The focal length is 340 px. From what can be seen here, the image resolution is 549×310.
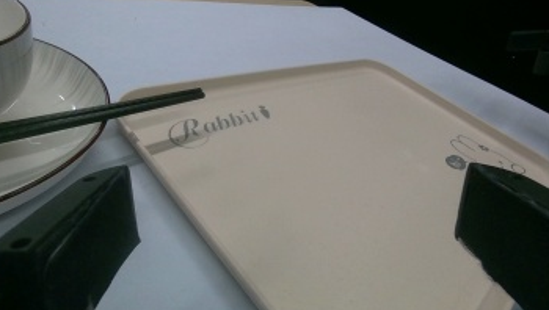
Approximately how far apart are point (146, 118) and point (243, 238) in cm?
12.2

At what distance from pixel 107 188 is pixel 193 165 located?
0.148 meters

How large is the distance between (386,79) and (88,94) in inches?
14.69

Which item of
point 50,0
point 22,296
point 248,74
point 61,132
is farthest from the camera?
point 50,0

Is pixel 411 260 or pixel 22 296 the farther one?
pixel 411 260

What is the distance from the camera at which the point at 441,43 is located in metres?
0.878

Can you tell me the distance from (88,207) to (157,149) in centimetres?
16.3

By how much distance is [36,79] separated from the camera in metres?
0.219

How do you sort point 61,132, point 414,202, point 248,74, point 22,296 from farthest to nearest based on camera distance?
point 248,74, point 414,202, point 61,132, point 22,296

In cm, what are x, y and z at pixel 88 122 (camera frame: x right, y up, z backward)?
(-10.1, 1.8, -18.0)

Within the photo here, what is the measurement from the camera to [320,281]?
0.184 metres

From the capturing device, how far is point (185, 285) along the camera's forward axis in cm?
16.1

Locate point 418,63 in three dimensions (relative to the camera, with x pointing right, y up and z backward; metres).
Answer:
(0.239, 0.153, -0.575)

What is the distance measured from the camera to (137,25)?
1.213ft

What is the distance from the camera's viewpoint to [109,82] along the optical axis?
10.61 inches

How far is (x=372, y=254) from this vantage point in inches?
8.27

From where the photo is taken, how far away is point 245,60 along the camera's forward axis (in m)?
0.381

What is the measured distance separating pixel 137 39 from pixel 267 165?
21.0 centimetres

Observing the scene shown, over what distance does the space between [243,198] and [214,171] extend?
1.12 inches

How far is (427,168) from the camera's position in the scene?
30.9cm

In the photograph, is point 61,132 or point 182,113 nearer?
point 61,132

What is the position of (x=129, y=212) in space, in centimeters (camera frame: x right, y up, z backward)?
(-3.7, -1.5, -8.5)

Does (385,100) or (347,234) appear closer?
(347,234)
